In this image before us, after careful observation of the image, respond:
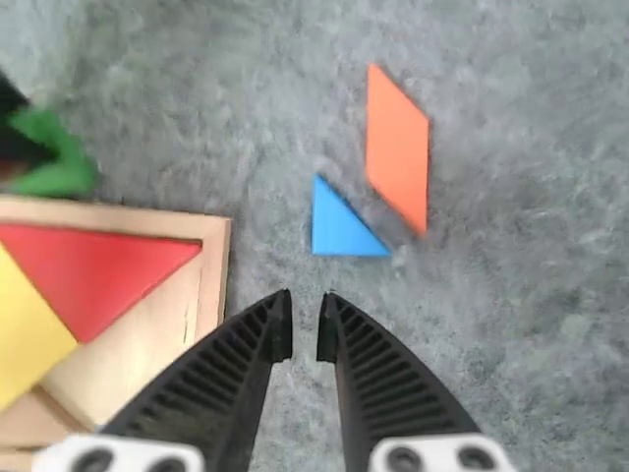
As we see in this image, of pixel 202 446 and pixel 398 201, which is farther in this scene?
pixel 398 201

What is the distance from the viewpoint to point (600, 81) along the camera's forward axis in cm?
19.2

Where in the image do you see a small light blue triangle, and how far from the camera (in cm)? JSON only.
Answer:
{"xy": [339, 226], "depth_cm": 18.8}

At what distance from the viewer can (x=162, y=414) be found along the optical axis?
0.082 m

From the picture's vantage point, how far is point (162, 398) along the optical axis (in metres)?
0.086

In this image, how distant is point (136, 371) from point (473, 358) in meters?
0.150

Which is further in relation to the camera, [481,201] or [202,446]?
[481,201]

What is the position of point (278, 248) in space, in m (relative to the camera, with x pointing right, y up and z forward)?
(-0.020, -0.005, 0.198)

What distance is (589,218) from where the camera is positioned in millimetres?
192

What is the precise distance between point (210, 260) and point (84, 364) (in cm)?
7.6

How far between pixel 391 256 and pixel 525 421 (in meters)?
0.093

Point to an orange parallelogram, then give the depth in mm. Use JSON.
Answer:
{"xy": [398, 147], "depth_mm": 186}

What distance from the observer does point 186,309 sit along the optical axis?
19.9cm

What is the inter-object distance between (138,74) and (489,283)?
182mm

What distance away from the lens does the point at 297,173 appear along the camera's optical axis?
7.76 inches

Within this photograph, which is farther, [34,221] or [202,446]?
[34,221]

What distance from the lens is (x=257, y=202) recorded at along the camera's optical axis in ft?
0.650

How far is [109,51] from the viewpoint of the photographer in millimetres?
200

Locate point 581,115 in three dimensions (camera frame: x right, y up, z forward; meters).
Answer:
(0.111, 0.052, 0.192)
